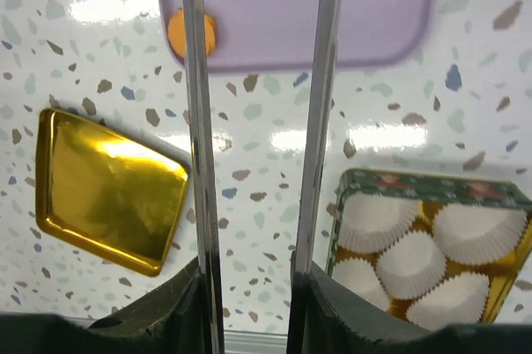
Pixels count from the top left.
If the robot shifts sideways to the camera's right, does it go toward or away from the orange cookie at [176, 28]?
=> Away from
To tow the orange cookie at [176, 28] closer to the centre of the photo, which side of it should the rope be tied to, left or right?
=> Right
